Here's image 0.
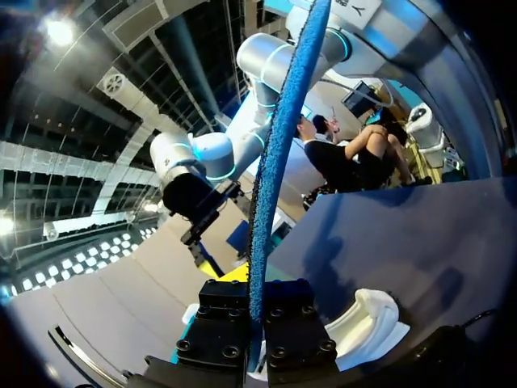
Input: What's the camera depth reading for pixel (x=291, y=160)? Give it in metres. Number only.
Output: 2.08
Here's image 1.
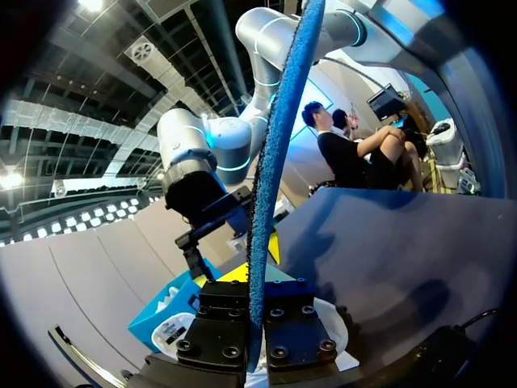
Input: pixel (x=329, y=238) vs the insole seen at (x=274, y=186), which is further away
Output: pixel (x=329, y=238)
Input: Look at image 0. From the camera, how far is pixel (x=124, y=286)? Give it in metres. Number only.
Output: 1.44
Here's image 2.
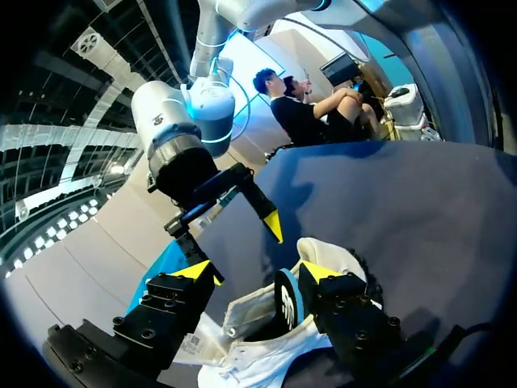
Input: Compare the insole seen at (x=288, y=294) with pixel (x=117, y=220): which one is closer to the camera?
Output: insole seen at (x=288, y=294)
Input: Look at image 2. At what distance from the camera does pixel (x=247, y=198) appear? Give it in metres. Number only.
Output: 0.21
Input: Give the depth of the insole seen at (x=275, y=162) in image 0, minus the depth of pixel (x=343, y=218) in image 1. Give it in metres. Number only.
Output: -0.40
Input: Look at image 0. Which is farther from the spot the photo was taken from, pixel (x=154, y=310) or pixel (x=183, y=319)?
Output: pixel (x=154, y=310)
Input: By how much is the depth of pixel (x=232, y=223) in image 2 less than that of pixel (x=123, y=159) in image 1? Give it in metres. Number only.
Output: 3.68
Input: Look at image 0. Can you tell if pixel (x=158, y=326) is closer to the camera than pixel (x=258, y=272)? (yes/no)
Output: No.
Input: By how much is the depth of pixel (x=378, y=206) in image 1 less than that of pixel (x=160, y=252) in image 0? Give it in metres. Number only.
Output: 1.84
